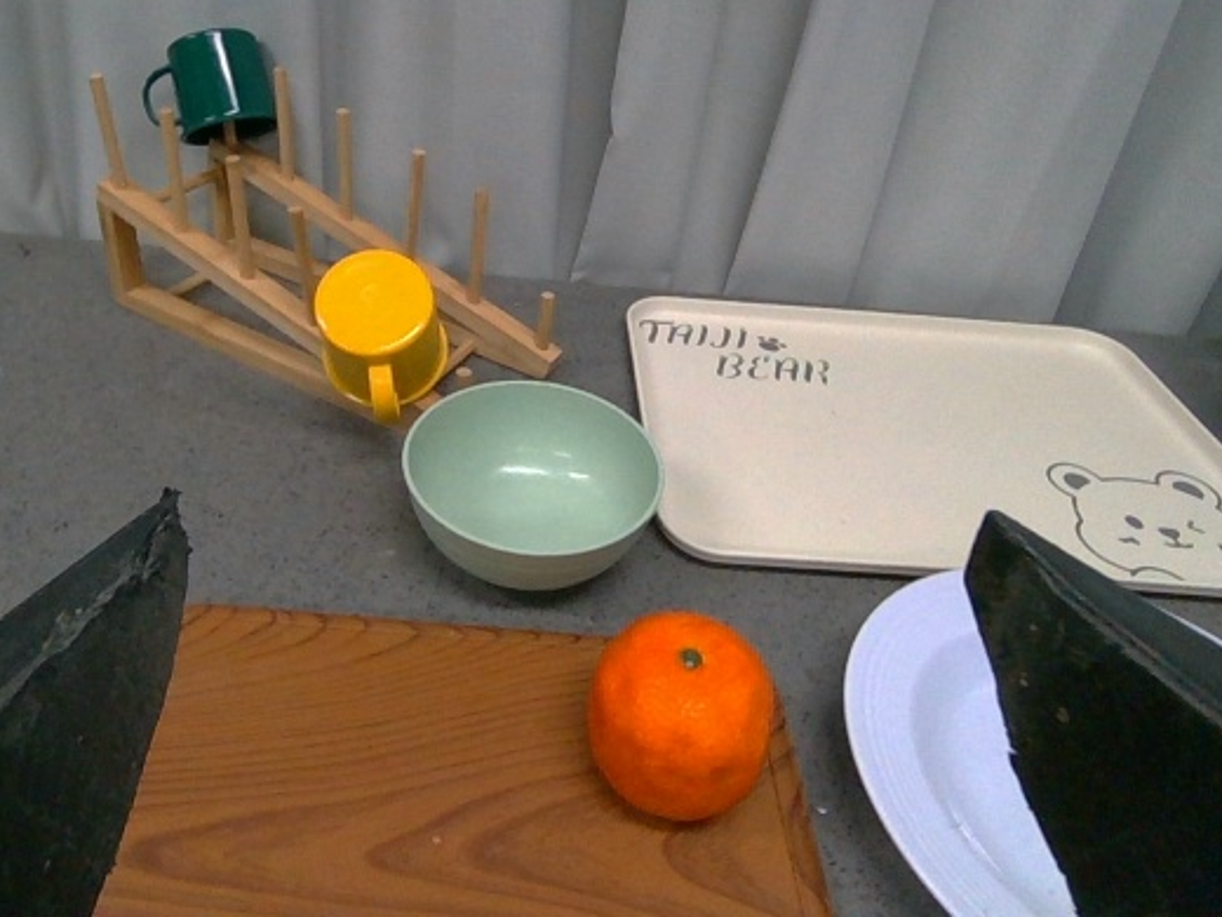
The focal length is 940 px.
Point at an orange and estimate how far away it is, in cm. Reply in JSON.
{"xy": [680, 713], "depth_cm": 34.7}
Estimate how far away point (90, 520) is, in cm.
52.0
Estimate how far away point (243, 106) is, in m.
0.690
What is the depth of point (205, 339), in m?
0.673
